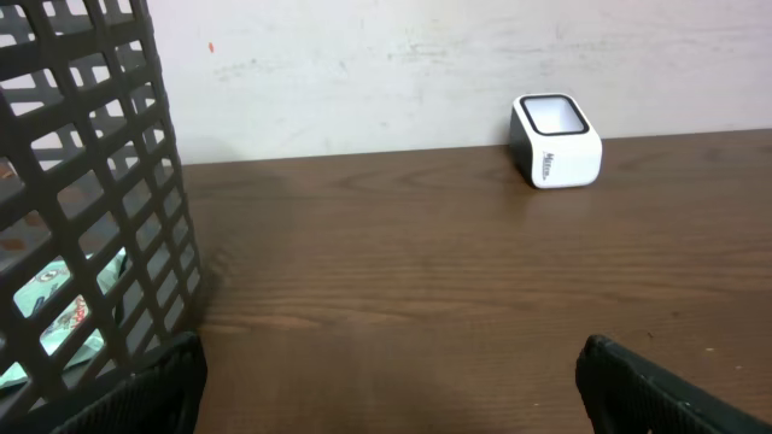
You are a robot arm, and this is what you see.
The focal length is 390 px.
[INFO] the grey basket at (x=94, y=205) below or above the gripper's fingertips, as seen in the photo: Above
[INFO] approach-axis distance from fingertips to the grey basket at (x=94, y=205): 9.8 centimeters
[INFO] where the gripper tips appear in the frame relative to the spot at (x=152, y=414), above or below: Above
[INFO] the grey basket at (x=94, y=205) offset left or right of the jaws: Left 14.0 centimeters
